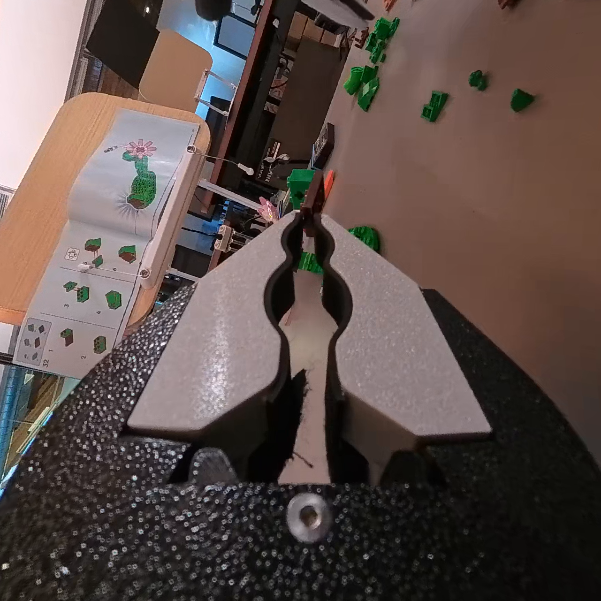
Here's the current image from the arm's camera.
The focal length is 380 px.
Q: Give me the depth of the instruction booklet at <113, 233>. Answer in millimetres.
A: 504 millimetres
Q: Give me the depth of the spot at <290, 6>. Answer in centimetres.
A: 149.9 centimetres
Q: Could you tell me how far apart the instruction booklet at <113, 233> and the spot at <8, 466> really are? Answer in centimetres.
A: 578.0 centimetres
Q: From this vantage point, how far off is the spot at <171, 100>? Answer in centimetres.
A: 151.0 centimetres
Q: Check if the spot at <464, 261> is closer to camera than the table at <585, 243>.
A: No
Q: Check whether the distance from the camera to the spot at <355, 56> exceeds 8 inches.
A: Yes
